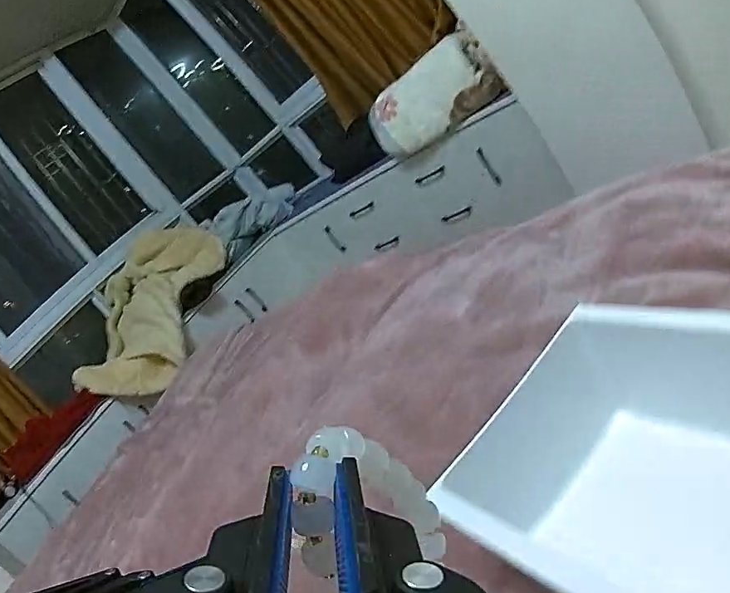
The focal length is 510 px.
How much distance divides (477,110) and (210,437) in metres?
1.264

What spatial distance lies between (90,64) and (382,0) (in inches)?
71.75

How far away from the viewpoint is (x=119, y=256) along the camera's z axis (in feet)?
7.914

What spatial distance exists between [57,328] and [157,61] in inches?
68.87

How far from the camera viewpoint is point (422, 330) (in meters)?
0.676

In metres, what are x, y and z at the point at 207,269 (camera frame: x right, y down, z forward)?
(-0.670, -0.122, 2.108)

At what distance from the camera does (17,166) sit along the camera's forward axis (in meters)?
2.140

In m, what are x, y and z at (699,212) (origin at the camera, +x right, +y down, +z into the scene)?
(0.352, -0.096, 0.448)

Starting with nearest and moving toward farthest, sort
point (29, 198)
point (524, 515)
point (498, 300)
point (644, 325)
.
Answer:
point (644, 325), point (524, 515), point (498, 300), point (29, 198)

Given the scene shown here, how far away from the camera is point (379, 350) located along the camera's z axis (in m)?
0.691

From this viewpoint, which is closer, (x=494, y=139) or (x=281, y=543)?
(x=281, y=543)

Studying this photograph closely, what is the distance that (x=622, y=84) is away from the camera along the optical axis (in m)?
0.954

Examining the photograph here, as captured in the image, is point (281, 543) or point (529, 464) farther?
point (529, 464)

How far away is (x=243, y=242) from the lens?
91.13 inches

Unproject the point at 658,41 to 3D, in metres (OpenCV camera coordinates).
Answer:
(0.625, -0.548, 0.847)

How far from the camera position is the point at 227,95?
8.940 ft

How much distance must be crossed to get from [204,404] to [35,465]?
1.023 m

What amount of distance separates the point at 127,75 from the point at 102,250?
3.801ft

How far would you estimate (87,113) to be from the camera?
2.459 metres

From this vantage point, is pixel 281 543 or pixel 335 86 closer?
pixel 281 543

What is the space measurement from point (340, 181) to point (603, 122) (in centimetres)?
126.2

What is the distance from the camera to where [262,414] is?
70.0 cm

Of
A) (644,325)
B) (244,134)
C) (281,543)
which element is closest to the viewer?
(281,543)
